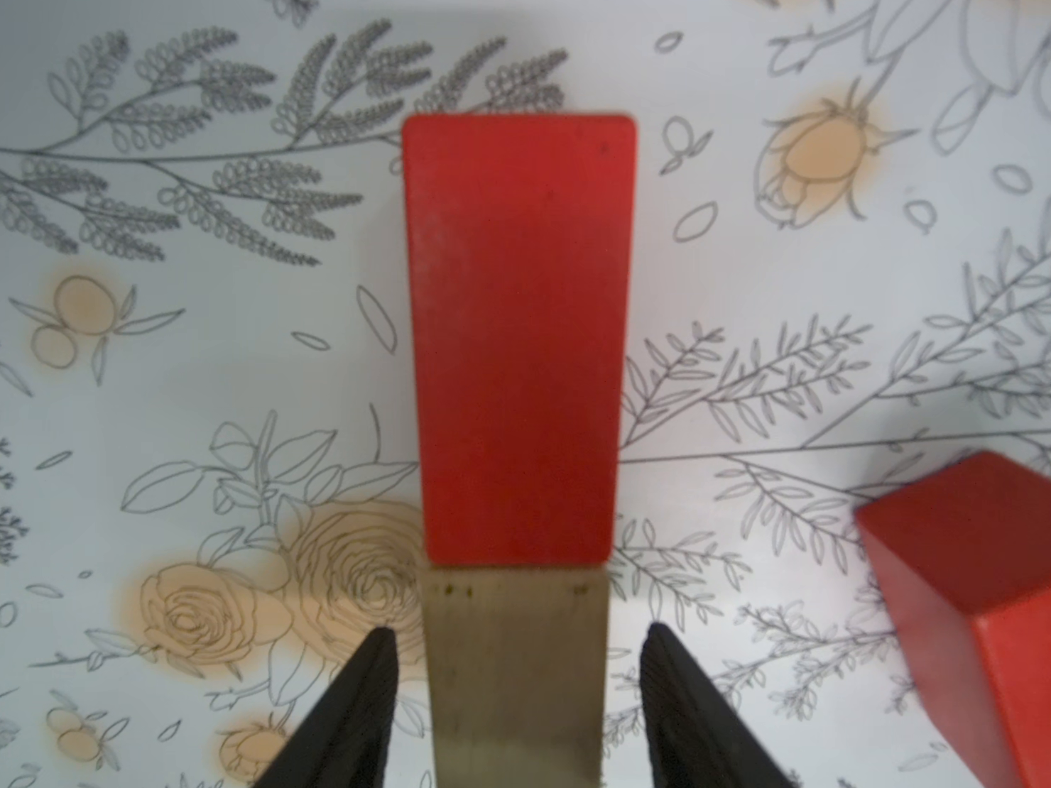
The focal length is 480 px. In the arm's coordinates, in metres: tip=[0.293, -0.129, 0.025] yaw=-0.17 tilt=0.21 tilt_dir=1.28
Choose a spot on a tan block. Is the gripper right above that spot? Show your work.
Tan block: at (517, 683)
Spot straight below the gripper: (512, 647)
Error right in the image ≈ -0.001 m
Error up in the image ≈ 0.009 m, ignoring height (the point only appears below the landing spot because of the viewpoint)
Image right, in the arm's axes = (cos(yaw), sin(yaw)) = (cos(-0.17), sin(-0.17)) = (0.986, -0.169)
Image up, in the arm's axes = (-sin(yaw), cos(yaw)) = (0.169, 0.986)
Move = error right · image right + error up · image up = -0.001 · (0.986, -0.169) + 0.009 · (0.169, 0.986) = (0.001, 0.009) m
Target = tip + move = (0.293, -0.129) + (0.001, 0.009) = (0.294, -0.120) m
Length of the move = √(0.001² + 0.009²) = 0.009 m
Lined up (within 0.02 m)? 0.009 < 0.02, so yes
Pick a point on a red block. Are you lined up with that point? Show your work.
Red block: at (520, 338)
Spot straight below the gripper: (512, 647)
Error right in the image ≈ 0.001 m
Error up in the image ≈ 0.062 m
Image right, in the arm's axes = (cos(yaw), sin(yaw)) = (cos(-0.17), sin(-0.17)) = (0.986, -0.169)
Image up, in the arm's axes = (-sin(yaw), cos(yaw)) = (0.169, 0.986)
Move = error right · image right + error up · image up = 0.001 · (0.986, -0.169) + 0.062 · (0.169, 0.986) = (0.011, 0.061) m
Target = tip + move = (0.293, -0.129) + (0.011, 0.061) = (0.304, -0.068) m
Length of the move = √(0.011² + 0.061²) = 0.062 m
Lined up (within 0.02 m)? 0.062 ≥ 0.02, so no
